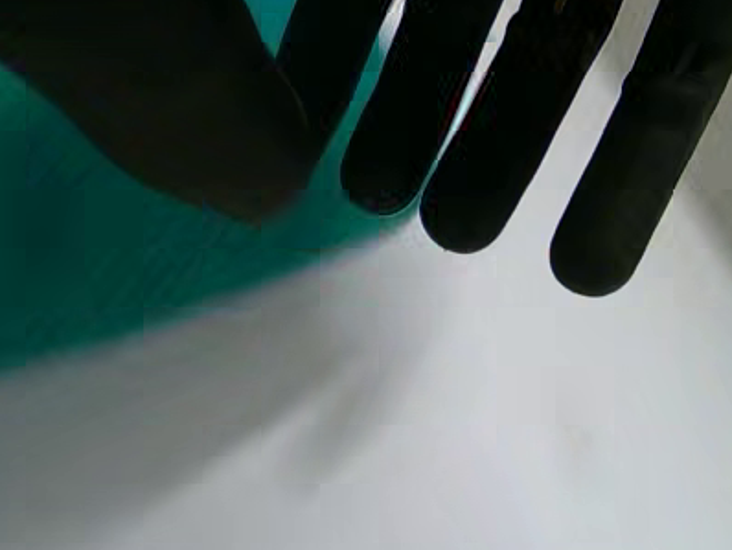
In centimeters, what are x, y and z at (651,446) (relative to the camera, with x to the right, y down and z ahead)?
(12.8, 7.7, 32.3)

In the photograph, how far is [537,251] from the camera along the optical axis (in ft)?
1.091

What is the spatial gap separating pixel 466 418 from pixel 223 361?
9.3cm

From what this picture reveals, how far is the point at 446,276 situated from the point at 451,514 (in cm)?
9.0

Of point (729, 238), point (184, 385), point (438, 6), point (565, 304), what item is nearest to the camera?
point (438, 6)

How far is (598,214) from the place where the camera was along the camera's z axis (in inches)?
4.87

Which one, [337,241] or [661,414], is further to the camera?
[661,414]

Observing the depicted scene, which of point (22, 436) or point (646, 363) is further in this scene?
point (646, 363)

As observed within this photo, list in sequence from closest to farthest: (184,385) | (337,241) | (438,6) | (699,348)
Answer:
(438,6), (184,385), (337,241), (699,348)

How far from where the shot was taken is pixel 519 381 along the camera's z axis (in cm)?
27.2

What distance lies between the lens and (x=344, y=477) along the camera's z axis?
0.632 feet

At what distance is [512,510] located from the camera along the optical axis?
0.768 feet

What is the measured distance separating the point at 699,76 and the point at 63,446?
0.137 metres

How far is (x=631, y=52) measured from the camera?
59.1 centimetres

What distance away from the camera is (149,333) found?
0.172 meters

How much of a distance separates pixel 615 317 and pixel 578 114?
17.3 centimetres

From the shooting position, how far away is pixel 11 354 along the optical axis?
0.480ft

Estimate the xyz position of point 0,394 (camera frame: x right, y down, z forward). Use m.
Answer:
(-0.071, 0.023, 0.141)

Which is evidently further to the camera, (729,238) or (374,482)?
(729,238)

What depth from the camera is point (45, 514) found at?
0.137 m

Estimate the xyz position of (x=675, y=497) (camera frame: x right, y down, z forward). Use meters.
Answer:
(0.137, 0.098, 0.317)

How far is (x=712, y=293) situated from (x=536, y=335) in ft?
0.901
